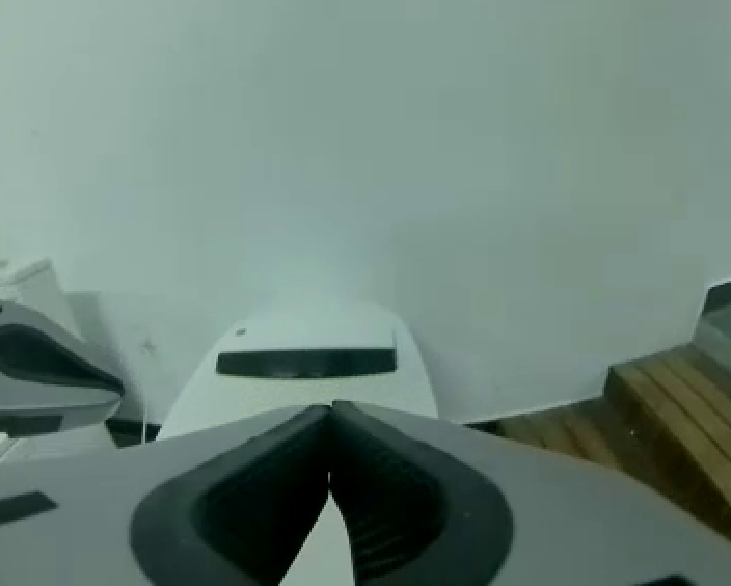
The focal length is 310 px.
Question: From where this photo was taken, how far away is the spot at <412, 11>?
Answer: approx. 45.8cm

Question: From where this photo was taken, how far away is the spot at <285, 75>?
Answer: approx. 50.4cm

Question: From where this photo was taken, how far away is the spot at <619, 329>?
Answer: approx. 76.1cm

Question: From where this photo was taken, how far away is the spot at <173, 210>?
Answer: approx. 60.7cm

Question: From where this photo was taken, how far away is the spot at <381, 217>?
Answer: approx. 62.9cm

